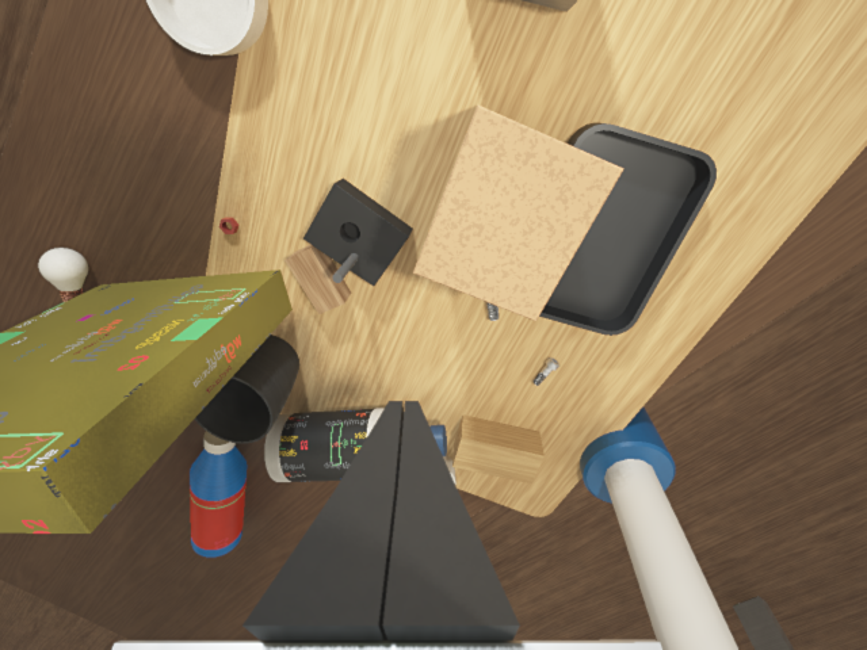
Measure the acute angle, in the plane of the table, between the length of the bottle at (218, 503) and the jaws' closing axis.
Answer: approx. 74 degrees
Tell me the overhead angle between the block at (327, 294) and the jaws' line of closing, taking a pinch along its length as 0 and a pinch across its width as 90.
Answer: approx. 66 degrees
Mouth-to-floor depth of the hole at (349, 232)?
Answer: approx. 0.014 m
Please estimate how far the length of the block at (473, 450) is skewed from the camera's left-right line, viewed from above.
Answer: approx. 11 degrees
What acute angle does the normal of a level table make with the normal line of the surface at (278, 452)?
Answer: approx. 34 degrees
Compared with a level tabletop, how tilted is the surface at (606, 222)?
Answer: approx. 0 degrees
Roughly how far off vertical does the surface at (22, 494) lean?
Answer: approx. 90 degrees
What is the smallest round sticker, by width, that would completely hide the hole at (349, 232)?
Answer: approx. 0.017 m
